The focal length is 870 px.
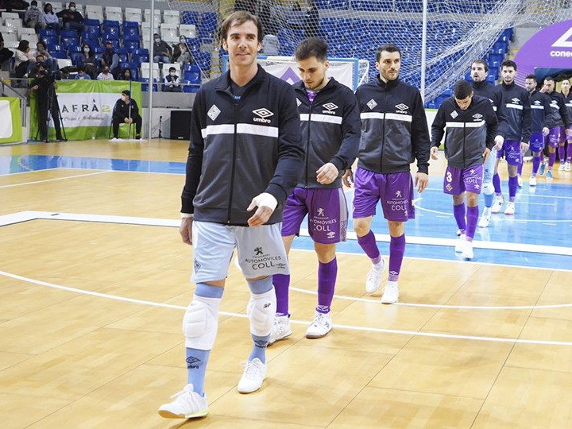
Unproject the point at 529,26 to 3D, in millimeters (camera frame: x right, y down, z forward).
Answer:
(7608, -5870, 27027)

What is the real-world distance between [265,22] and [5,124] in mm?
7300

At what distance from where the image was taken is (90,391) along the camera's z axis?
476 cm

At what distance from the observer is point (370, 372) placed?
5.22 meters

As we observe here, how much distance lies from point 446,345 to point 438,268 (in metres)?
2.75

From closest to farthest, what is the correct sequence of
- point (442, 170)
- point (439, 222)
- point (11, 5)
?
point (439, 222) → point (442, 170) → point (11, 5)

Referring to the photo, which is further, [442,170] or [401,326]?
[442,170]

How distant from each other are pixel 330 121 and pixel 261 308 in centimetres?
186

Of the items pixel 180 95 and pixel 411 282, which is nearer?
pixel 411 282

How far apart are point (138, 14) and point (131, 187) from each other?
52.1 feet

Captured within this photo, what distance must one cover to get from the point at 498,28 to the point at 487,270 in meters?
11.8

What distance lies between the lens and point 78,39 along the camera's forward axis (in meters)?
27.0

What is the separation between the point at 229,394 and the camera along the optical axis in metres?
4.78

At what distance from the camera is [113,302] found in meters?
6.88

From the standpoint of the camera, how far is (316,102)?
6.12 meters

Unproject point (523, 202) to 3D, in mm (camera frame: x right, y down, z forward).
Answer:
(3848, -200, 14037)

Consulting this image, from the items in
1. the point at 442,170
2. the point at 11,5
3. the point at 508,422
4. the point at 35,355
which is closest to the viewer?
the point at 508,422

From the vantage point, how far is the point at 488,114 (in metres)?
9.56

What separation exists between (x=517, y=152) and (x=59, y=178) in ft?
26.0

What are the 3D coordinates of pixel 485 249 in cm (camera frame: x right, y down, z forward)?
(226, 39, 979)

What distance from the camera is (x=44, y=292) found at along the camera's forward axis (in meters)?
7.13

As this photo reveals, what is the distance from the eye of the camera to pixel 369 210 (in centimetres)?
714

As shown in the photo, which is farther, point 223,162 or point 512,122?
point 512,122
